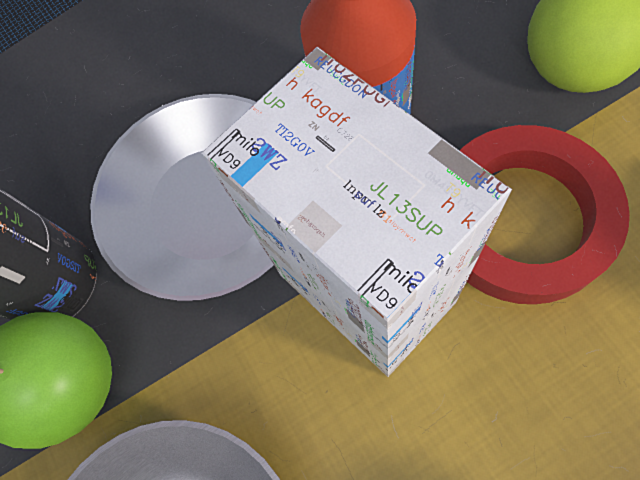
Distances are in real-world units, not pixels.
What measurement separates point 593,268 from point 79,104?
38.8cm

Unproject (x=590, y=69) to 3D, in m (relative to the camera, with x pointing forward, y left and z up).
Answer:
(0.339, -0.168, 0.106)

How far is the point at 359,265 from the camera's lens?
0.184m

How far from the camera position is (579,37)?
1.084 ft

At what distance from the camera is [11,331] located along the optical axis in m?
0.301

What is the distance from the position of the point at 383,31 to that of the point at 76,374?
0.245 m

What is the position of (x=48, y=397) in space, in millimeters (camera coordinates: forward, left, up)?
(289, 144, -83)

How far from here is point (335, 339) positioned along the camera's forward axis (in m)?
0.345

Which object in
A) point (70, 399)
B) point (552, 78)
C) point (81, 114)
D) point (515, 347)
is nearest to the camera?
point (70, 399)

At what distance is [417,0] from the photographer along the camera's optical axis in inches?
16.88

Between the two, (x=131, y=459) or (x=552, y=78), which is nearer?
(x=131, y=459)

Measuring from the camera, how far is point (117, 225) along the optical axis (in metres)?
0.373

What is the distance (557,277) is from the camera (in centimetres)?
31.8

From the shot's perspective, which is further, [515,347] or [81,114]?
[81,114]

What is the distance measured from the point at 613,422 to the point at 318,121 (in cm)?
24.7

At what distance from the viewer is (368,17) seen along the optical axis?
10.61 inches

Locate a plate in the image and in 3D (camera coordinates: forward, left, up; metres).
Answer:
(175, 205), at (0.387, 0.102, 0.024)

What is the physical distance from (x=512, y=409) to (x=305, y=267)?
6.73 inches
